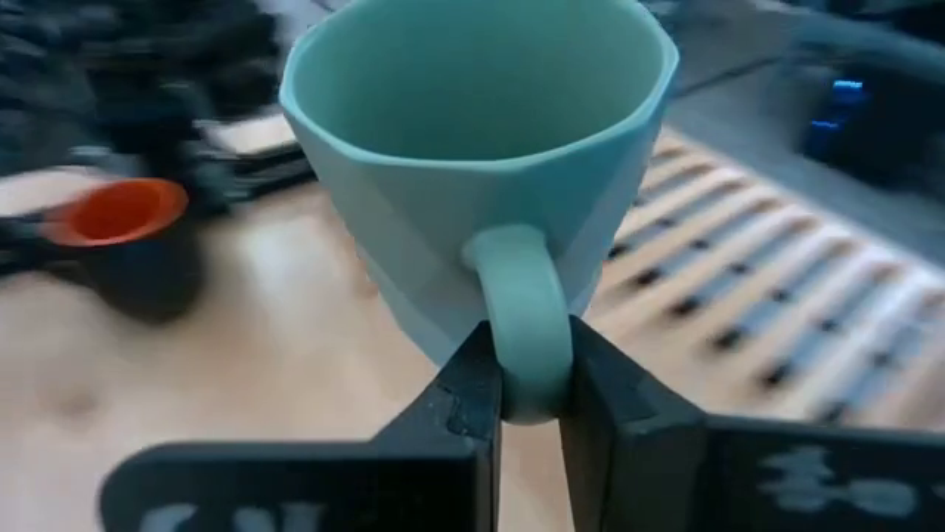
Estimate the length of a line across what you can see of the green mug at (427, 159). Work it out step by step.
Actual span ≈ 7.4 cm
Endpoints: (284, 109), (615, 225)
Apparent span = √((615 − 284)² + (225 − 109)²) = 351 px
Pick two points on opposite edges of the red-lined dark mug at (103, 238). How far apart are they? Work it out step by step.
Actual span ≈ 10.9 cm
Endpoints: (92, 191), (121, 312)
Apparent span = √((121 − 92)² + (312 − 191)²) = 124 px
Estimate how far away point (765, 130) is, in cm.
265.0
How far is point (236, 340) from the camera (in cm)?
43.5
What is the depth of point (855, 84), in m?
2.177
